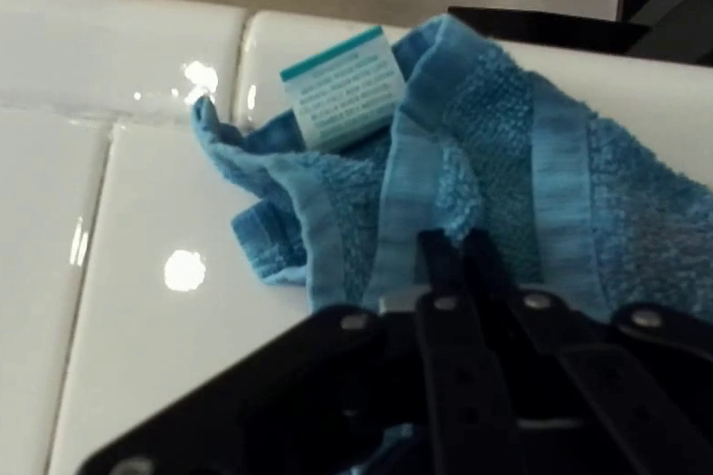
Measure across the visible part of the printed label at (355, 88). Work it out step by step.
True span ≈ 3.1 cm
Endpoints: (295, 118), (398, 68)
Apparent span = sqrt((398 - 295)^2 + (118 - 68)^2) = 114 px
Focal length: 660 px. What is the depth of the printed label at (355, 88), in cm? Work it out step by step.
Distance = focal length * true span / apparent span = 660 * 3.1 / 114 = 17.9 cm
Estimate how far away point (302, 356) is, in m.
0.110
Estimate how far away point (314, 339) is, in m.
0.115
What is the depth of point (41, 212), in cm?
20.1
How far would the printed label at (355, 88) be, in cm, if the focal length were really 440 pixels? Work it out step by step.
Distance = focal length * true span / apparent span = 440 * 3.1 / 114 = 12.0 cm
